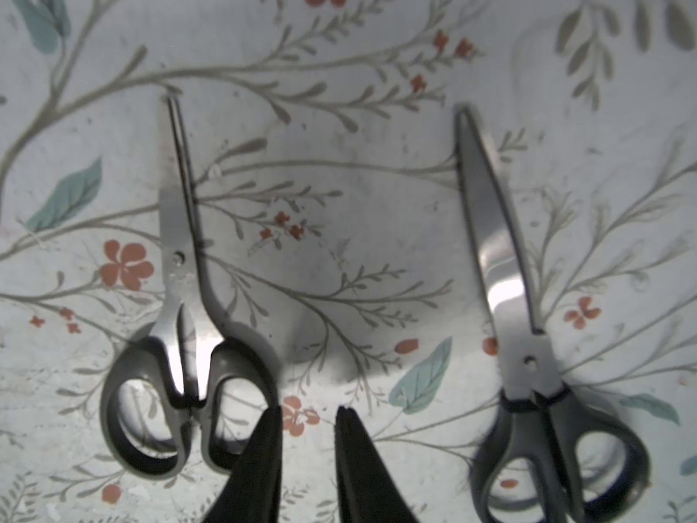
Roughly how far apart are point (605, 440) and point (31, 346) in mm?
223

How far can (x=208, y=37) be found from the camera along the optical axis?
0.219 ft

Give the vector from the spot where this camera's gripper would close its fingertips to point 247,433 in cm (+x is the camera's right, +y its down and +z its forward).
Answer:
(-2.7, 1.2, 1.3)

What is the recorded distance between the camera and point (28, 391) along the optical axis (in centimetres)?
8.8

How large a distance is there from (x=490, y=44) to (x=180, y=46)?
0.259 ft

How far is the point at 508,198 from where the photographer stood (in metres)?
0.09

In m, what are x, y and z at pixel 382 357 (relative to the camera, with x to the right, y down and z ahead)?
(0.011, 0.031, 0.107)

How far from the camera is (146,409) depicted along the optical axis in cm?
9.8

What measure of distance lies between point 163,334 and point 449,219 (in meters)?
0.10

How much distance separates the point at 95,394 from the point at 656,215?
0.638 ft

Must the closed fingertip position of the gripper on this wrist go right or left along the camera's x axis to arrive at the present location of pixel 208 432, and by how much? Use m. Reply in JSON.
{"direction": "left", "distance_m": 0.039}

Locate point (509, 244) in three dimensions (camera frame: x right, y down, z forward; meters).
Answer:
(0.048, -0.005, 0.097)

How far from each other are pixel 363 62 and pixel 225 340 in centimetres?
8.7

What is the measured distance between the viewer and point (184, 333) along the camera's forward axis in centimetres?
9.1

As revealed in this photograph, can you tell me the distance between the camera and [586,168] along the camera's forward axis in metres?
0.10

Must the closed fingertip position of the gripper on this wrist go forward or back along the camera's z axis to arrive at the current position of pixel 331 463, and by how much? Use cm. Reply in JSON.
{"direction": "forward", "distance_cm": 2.5}

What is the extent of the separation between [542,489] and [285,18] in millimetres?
178

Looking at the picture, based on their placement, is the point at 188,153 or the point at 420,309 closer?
the point at 188,153

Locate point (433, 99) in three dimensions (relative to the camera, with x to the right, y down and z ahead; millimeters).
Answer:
(22, -41, 82)

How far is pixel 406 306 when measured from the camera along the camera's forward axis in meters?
0.10

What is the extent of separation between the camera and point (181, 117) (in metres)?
0.07

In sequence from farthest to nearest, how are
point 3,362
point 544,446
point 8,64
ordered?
1. point 544,446
2. point 3,362
3. point 8,64

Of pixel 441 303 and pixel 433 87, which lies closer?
pixel 433 87

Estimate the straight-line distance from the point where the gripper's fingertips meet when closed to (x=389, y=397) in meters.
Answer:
0.03

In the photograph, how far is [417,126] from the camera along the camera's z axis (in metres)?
0.08

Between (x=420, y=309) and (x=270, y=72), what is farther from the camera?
(x=420, y=309)

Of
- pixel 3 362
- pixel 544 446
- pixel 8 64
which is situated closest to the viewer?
pixel 8 64
